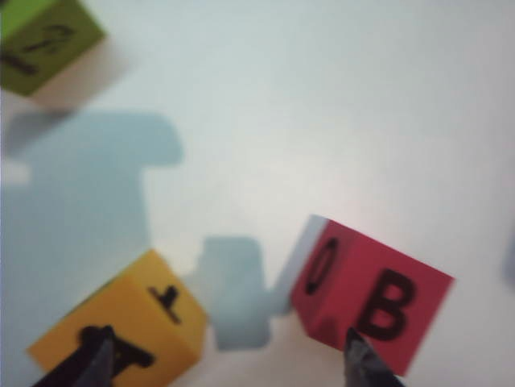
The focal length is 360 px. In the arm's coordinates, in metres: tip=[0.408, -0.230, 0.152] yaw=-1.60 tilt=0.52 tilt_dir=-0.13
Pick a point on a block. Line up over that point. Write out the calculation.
Block: pixel (158, 322)
Where the gripper would land: (235, 265)
Offset right in the image ≈ -0.031 m
Offset up in the image ≈ -0.014 m
Image right, in the arm's axes = (cos(yaw), sin(yaw)) = (cos(-1.60), sin(-1.60)) = (-0.029, -1.000)
Image up, in the arm's axes = (-sin(yaw), cos(yaw)) = (1.000, -0.029)
Move = offset right × image right + offset up × image up = -0.031 × (-0.029, -1.000) + (-0.014) × (1.000, -0.029) = (-0.013, 0.031) m
New position = tip + move = (0.408, -0.230) + (-0.013, 0.031) = (0.395, -0.199) m
Distance to move = √((-0.013)² + 0.031²) = 0.034 m
Lined up already (within 0.02 m)? 0.034 ≥ 0.02, so no
